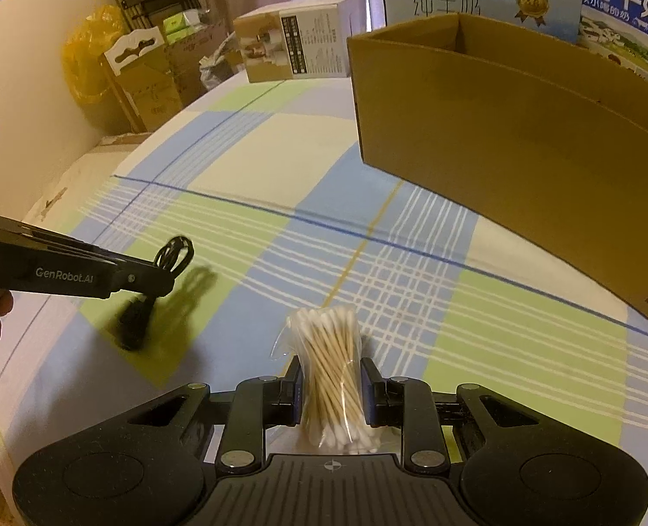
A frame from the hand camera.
Find the distance between the surface at 365,378 and the surface at 533,186. Answer in millimetres. No need to be exact. Leave out the unit. 180
Find the distance between the surface at 168,190 and the surface at 403,152. Answer in millimetres. No need to be exact. Leave out the unit. 263
Find the distance between the surface at 356,160 and the surface at 227,154. Answer in millimetres. No need to be exact. Leave out the unit. 159
Could you check if the surface at 371,319 is closer to the camera than 430 millimeters? yes
What depth would a depth sensor at the camera report for the surface at 365,378? Answer in millimetres. No need to be exact. Leave out the unit. 110
Distance from camera to the surface at 227,154 minus distance to the surface at 356,160: what is it? Answer in millimetres. No need to be exact. Leave out the unit. 51
